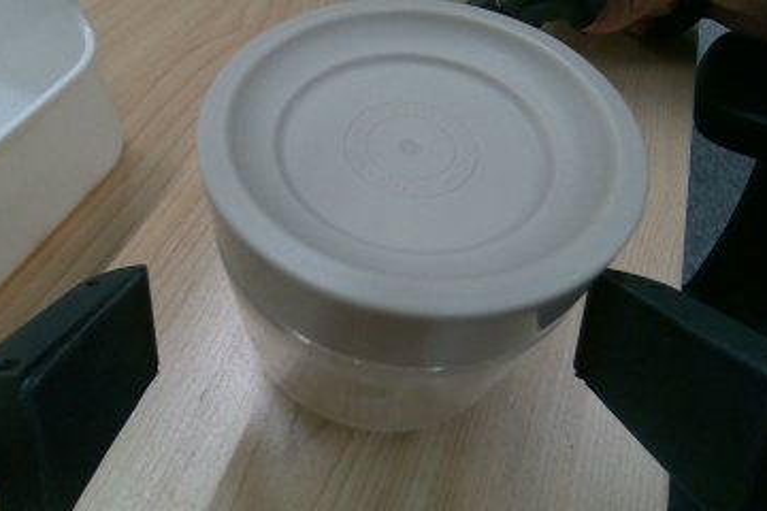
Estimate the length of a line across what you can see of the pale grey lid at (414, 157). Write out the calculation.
Physical size ≈ 7.6 cm
Endpoints: (201, 157), (644, 157)
Apparent size = 644 − 201 = 443 px
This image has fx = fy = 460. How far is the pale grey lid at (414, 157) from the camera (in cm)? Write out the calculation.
Distance = focal length × physical size / apparent size = 460 × 7.6 / 443 = 7.9 cm
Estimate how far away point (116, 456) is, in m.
0.13
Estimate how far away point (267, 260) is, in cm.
7.1
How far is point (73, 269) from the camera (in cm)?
16.7
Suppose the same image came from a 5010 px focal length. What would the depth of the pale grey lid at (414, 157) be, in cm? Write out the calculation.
Distance = focal length × physical size / apparent size = 5010 × 7.6 / 443 = 86.0 cm
